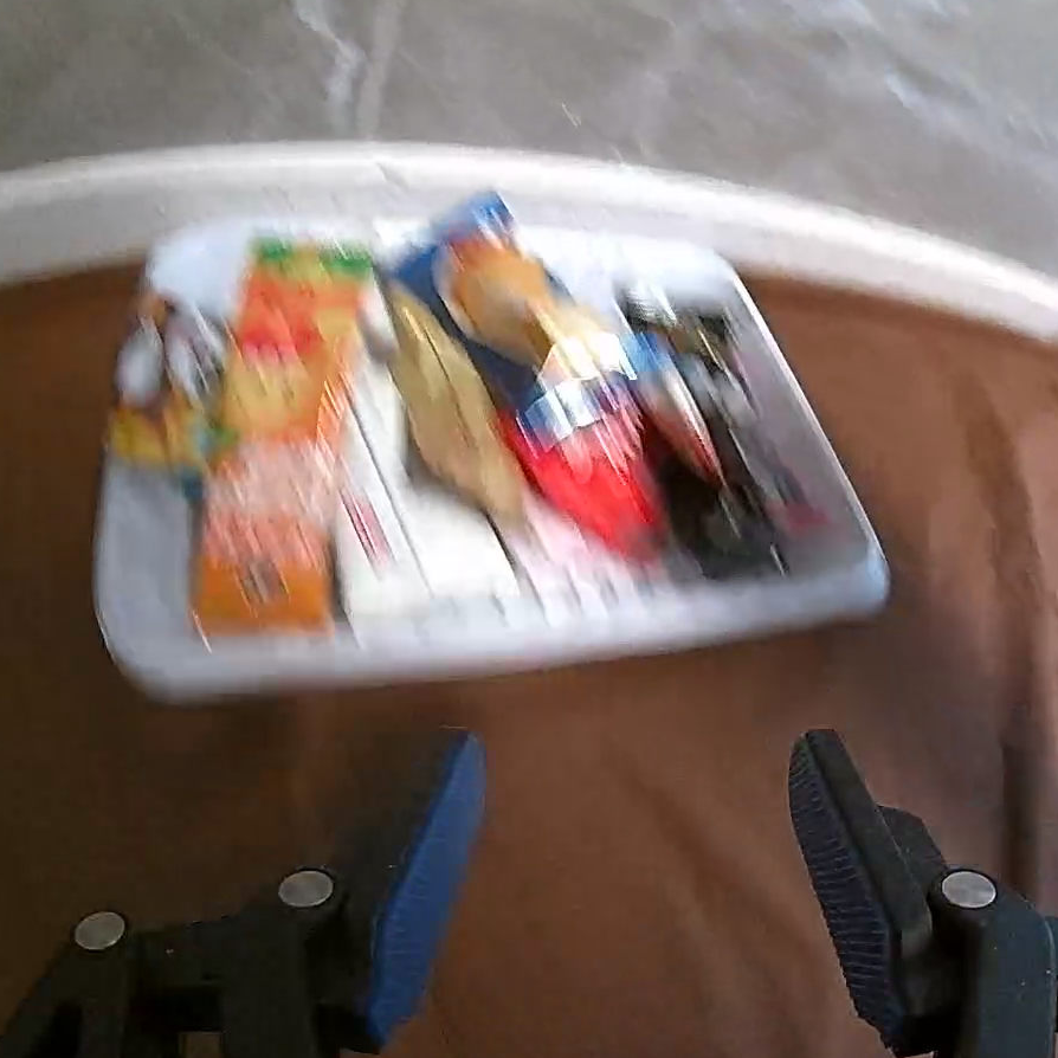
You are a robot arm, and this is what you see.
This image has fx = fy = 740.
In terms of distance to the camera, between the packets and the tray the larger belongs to the tray.
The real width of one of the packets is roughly three centimetres.
